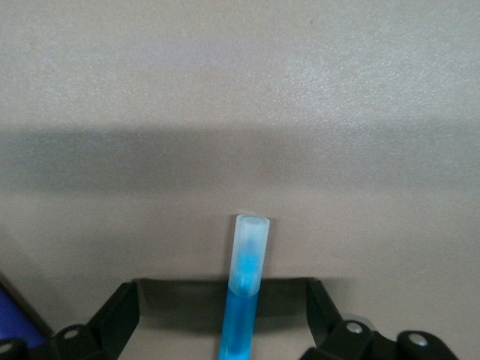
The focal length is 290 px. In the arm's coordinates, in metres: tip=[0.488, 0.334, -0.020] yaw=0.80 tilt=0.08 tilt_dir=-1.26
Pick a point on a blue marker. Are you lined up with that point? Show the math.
Blue marker: pixel (244, 289)
Going straight down, the gripper lands at: (222, 286)
Offset right in the picture ≈ 0.014 m
Offset up in the picture ≈ 0.013 m
Picture right, in the arm's axes = (cos(yaw), sin(yaw)) = (cos(0.80), sin(0.80)) = (0.697, 0.717)
Picture up, in the arm's axes = (-sin(yaw), cos(yaw)) = (-0.717, 0.697)
Move = offset right * picture right + offset up * picture up = 0.014 * (0.697, 0.717) + 0.013 * (-0.717, 0.697) = (0.000, 0.019) m
New position = tip + move = (0.488, 0.334) + (0.000, 0.019) = (0.488, 0.353) m
Length of the move = sqrt(0.000^2 + 0.019^2) = 0.019 m
Lined up (within 0.02 m)? 0.019 < 0.02, so yes
